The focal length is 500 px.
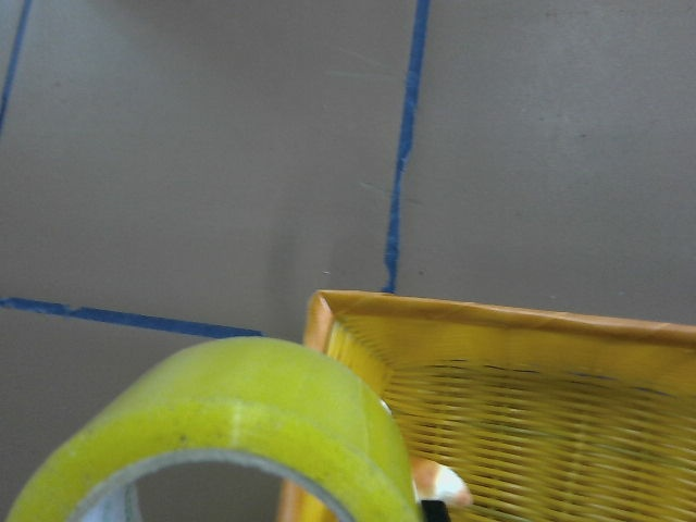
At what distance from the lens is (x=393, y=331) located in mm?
286

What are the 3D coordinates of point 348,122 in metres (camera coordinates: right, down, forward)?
(-0.001, -0.103, 0.376)

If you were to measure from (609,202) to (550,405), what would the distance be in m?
0.13

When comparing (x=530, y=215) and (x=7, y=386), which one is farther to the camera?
(x=7, y=386)

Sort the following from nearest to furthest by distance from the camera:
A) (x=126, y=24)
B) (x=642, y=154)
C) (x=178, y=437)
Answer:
(x=178, y=437), (x=642, y=154), (x=126, y=24)

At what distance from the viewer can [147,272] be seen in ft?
1.33

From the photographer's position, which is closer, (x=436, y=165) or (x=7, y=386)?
(x=436, y=165)

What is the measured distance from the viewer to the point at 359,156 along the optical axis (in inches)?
14.51

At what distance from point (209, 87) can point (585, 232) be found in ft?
1.02

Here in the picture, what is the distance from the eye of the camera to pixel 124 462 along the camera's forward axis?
99mm

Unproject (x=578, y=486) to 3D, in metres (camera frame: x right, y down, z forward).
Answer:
(0.128, 0.128, 0.282)

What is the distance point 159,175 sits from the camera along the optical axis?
1.372 ft

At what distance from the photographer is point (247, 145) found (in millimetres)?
399

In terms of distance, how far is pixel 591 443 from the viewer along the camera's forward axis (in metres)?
0.28

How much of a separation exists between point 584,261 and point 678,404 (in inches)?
3.67

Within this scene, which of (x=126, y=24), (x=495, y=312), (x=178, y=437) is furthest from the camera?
(x=126, y=24)

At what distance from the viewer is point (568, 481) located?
0.931 feet

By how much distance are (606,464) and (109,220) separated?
404 millimetres

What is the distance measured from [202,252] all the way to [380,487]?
320 mm

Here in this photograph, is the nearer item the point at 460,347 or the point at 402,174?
the point at 460,347

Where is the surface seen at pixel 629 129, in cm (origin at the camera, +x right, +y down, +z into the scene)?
(17.7, -8.2, 31.8)

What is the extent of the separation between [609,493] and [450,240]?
17.2 cm

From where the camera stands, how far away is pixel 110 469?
100 millimetres
